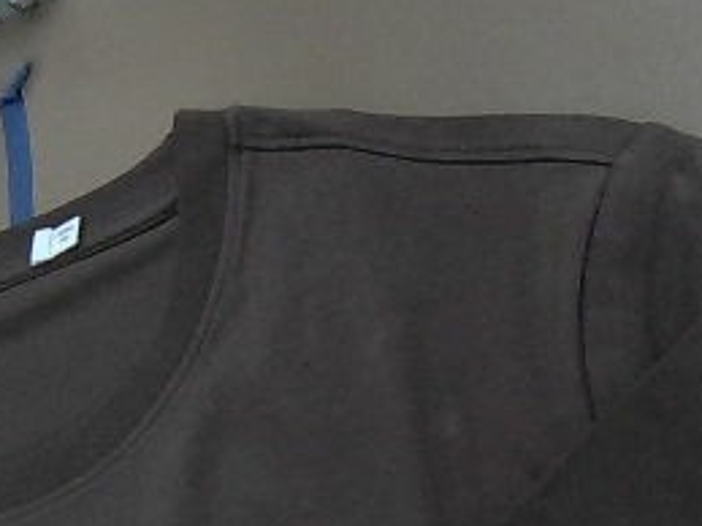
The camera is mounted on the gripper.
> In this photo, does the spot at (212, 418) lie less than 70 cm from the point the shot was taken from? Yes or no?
yes
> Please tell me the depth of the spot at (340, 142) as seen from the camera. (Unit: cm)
39 cm
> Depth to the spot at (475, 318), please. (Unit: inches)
14 in
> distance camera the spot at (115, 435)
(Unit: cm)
39 cm
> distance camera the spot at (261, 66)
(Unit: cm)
42 cm
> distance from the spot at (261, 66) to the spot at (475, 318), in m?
0.12 m
